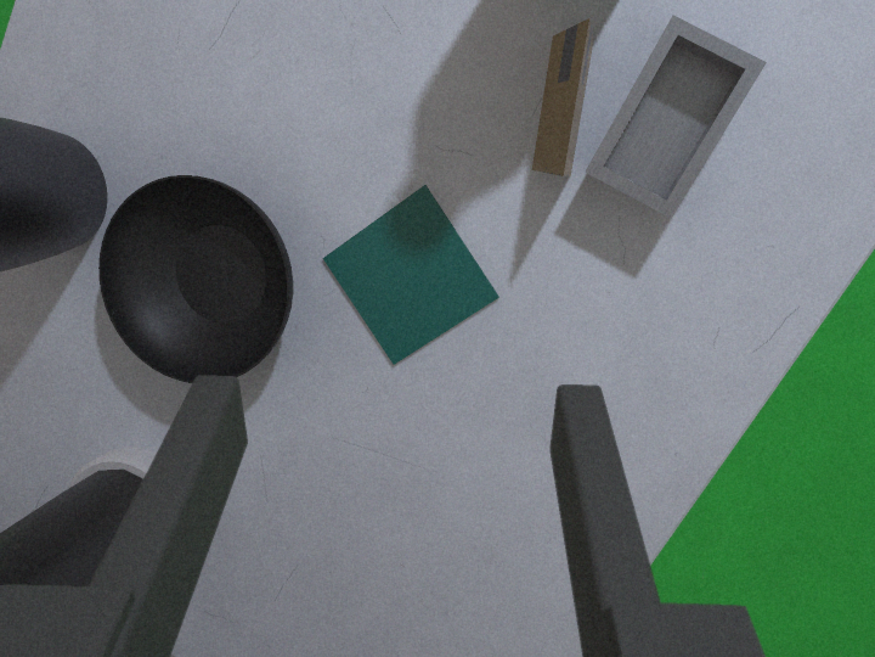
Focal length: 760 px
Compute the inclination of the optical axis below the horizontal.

72°.

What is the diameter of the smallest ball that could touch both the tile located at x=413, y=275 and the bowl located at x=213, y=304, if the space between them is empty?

22 mm.

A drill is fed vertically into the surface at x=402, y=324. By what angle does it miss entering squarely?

0°.

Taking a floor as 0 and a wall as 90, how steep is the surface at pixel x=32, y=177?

87°.

